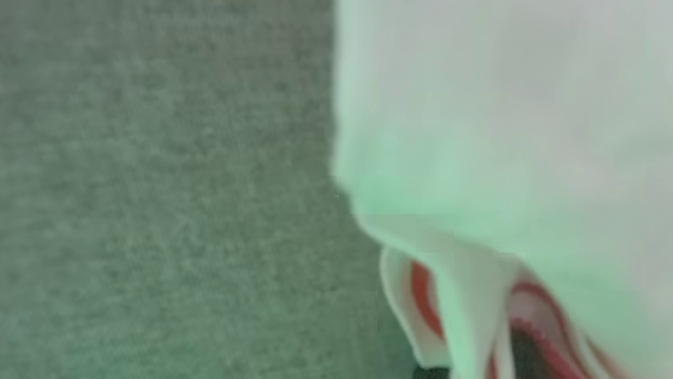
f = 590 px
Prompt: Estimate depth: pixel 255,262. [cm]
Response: approximately 9.5 cm

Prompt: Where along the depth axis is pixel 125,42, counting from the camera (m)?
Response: approximately 0.087 m

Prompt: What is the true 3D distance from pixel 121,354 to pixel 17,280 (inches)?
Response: approximately 0.7 in

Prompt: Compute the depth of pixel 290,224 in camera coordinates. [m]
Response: approximately 0.093 m

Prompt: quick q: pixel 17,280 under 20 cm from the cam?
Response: yes

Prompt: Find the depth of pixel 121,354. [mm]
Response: approximately 99 mm

